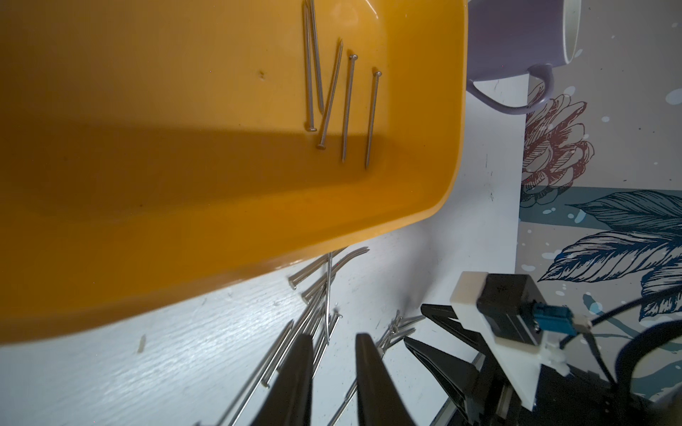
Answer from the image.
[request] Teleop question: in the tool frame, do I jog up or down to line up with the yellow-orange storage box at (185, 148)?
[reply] Up
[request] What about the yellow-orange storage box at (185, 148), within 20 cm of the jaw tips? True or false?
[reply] True
